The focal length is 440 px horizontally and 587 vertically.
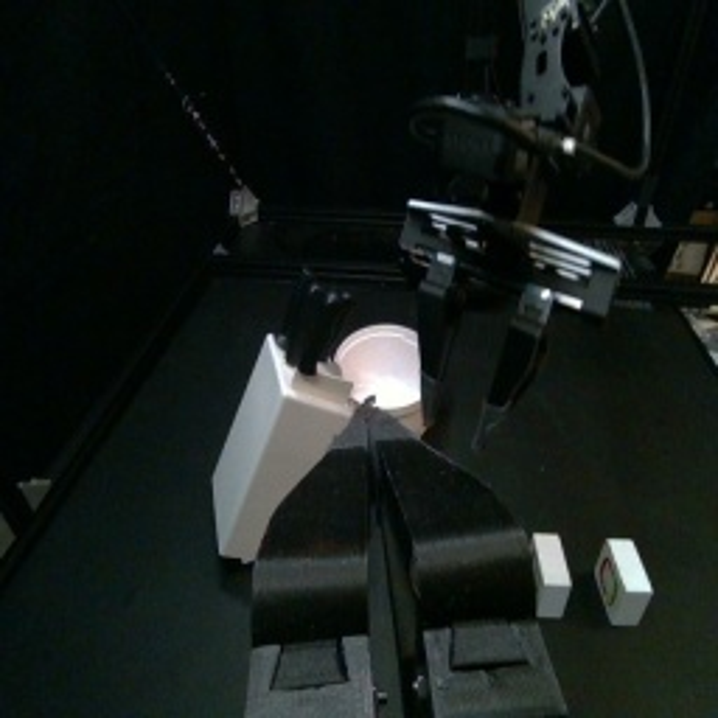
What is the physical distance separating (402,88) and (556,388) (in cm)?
55.2

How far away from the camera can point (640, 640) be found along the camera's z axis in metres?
0.364

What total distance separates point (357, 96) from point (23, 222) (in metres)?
0.617

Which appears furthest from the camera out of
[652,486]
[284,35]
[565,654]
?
[284,35]

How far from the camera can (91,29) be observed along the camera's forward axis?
548 mm

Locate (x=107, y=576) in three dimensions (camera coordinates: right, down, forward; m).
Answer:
(-0.238, 0.152, 0.411)

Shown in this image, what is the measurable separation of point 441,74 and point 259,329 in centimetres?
51.2

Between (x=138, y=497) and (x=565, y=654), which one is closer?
(x=565, y=654)

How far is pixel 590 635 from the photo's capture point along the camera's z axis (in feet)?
1.207

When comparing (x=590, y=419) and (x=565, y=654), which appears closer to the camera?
(x=565, y=654)

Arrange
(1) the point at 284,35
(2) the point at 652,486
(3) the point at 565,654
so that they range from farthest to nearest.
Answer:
1. (1) the point at 284,35
2. (2) the point at 652,486
3. (3) the point at 565,654

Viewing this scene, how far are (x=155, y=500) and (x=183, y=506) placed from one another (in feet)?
0.108

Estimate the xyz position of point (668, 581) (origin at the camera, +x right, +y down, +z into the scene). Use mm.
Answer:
(281, 150, 396)

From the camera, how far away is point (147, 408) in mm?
560

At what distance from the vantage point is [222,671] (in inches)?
13.96

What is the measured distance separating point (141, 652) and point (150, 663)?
13 millimetres

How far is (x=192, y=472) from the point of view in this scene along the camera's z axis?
49.0cm

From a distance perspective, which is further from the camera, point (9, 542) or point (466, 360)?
point (466, 360)

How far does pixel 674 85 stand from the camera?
29.46 inches

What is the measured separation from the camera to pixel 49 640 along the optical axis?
1.227 feet

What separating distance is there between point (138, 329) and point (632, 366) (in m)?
0.709

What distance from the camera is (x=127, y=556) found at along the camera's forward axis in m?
0.424

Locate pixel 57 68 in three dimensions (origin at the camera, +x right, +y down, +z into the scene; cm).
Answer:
(-35.0, -25.5, 50.3)
